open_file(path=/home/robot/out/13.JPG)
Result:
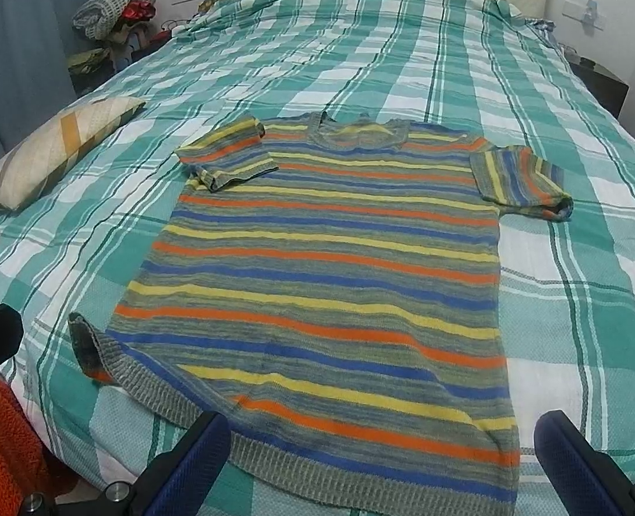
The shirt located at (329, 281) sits 13 inches from the camera.
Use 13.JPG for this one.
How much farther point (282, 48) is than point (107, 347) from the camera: 31 inches.
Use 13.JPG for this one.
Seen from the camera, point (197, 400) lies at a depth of 10 inches.
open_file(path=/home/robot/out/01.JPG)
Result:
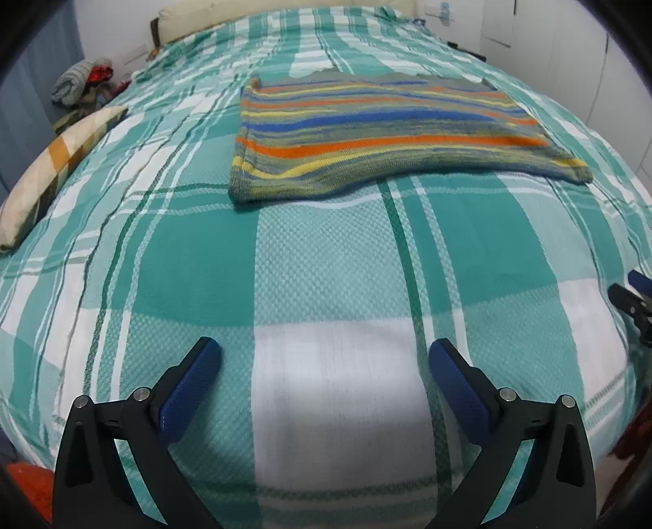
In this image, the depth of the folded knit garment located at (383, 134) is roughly 7 inches.
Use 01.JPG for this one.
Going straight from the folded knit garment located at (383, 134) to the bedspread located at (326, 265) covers 5 inches.
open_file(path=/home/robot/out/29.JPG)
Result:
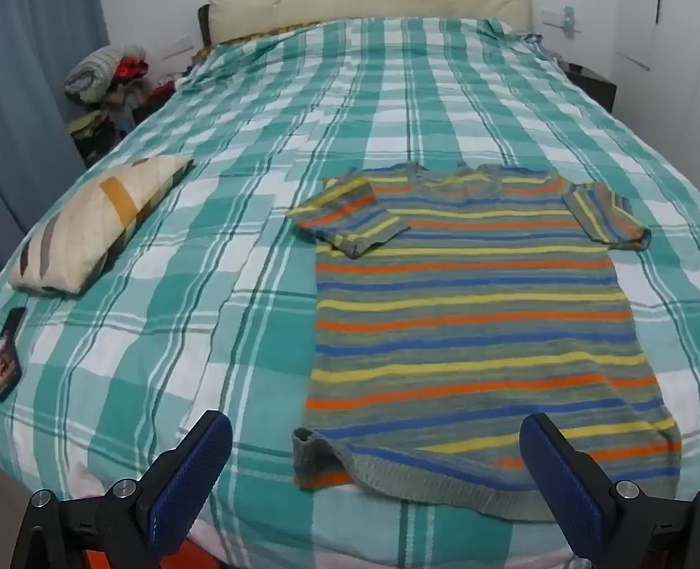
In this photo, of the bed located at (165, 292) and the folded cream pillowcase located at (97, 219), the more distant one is the folded cream pillowcase.
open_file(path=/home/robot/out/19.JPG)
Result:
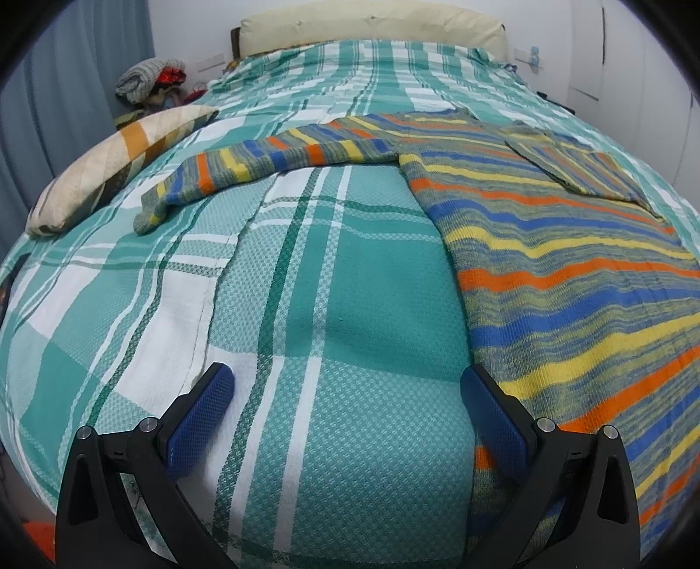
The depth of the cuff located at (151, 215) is 7 inches.
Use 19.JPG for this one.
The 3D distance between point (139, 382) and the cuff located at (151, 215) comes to 6 inches.
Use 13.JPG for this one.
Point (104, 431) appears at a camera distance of 10 inches.
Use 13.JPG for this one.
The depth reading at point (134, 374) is 10 inches.
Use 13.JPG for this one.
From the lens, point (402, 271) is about 13 inches away.
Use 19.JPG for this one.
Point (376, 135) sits 9 inches from the camera.
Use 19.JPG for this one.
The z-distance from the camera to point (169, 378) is 3 inches.
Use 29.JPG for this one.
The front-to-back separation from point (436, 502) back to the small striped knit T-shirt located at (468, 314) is 4 inches.
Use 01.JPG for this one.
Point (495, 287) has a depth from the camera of 4 inches.
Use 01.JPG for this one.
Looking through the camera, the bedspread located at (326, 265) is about 5 inches away.
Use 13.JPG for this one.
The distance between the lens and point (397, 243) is 14 inches.
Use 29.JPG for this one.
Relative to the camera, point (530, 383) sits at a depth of 11 inches.
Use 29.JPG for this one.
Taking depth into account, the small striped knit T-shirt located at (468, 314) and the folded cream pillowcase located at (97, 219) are 24 inches apart.
